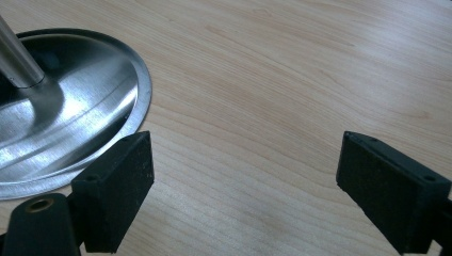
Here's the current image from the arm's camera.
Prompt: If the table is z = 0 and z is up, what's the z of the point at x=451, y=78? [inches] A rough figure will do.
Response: 0

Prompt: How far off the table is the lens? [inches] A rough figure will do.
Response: 5

